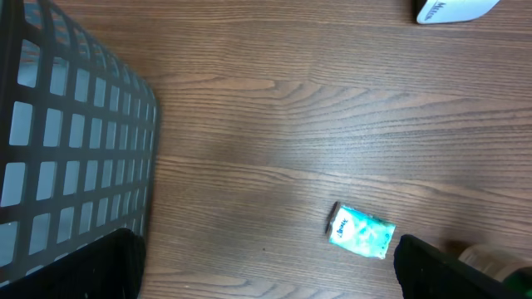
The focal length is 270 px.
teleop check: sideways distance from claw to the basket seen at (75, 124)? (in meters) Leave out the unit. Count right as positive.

-0.149

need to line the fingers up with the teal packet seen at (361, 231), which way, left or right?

right

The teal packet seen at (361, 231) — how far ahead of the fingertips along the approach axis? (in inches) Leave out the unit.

7.6

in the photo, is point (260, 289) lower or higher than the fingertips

lower

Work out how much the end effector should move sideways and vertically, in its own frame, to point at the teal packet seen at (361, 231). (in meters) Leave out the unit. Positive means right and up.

(0.119, -0.171)

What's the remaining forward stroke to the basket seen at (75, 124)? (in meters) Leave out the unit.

0.124

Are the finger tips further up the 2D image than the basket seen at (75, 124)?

no

